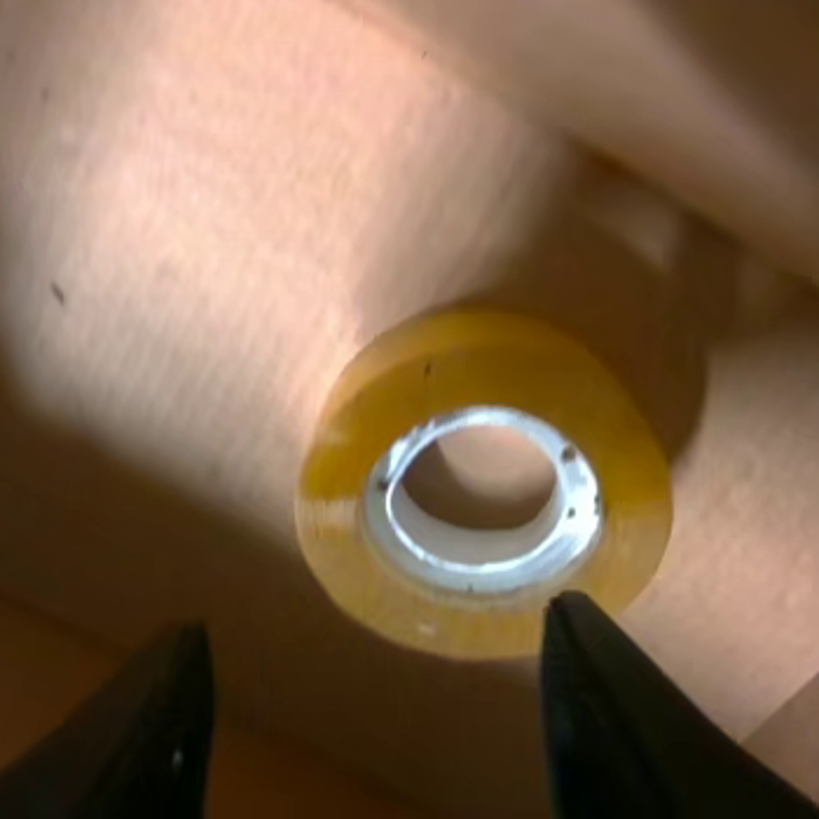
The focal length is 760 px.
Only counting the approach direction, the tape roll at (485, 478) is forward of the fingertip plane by 1.7 inches.
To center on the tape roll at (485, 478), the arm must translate right.
